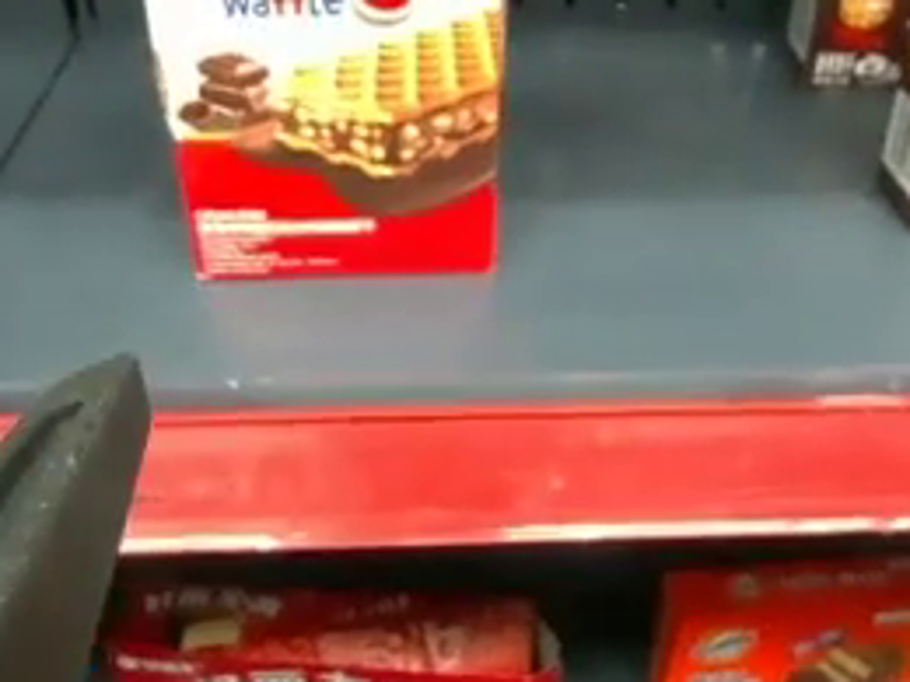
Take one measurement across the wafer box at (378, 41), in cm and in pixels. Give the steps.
True size ≈ 9.9 cm
Edges: (152, 41), (505, 41)
Size in pixels = 505 - 152 = 353 px
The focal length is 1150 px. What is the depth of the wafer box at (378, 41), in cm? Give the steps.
Distance from the camera = focal length × true size / size in pixels = 1150 × 9.9 / 353 = 32.3 cm
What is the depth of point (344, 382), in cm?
32.6
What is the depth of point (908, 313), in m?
0.366
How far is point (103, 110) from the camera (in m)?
0.468
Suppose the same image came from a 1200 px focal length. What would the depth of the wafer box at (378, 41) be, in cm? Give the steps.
Distance from the camera = focal length × true size / size in pixels = 1200 × 9.9 / 353 = 33.7 cm
